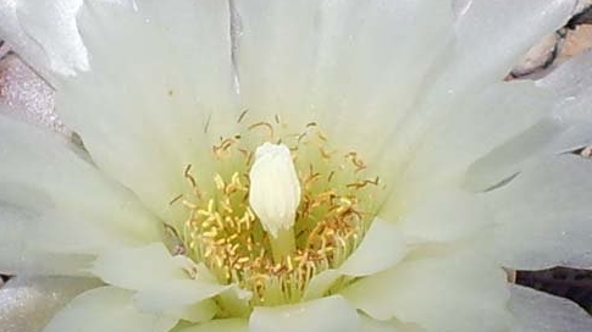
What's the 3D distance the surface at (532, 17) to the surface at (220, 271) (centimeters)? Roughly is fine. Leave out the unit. 4
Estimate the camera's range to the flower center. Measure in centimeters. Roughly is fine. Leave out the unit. 16
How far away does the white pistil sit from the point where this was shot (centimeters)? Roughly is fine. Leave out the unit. 16
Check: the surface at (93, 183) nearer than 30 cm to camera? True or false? true
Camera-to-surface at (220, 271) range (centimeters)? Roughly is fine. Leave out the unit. 17
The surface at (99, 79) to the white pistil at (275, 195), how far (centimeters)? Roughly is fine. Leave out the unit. 2
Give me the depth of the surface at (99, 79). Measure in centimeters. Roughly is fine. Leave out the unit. 15
